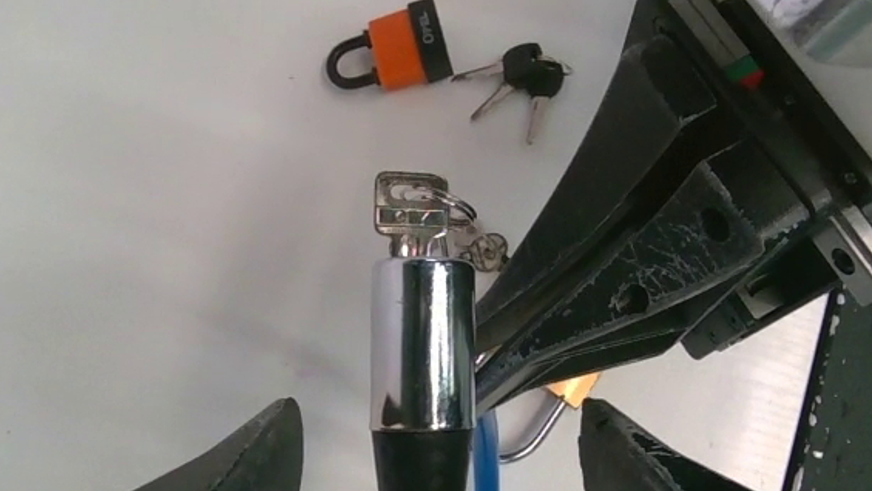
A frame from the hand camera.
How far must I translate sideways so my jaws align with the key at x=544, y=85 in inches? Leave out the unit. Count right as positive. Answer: 2.3
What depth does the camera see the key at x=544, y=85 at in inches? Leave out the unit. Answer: 15.1
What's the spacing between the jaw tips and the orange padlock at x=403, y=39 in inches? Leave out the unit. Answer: 11.7
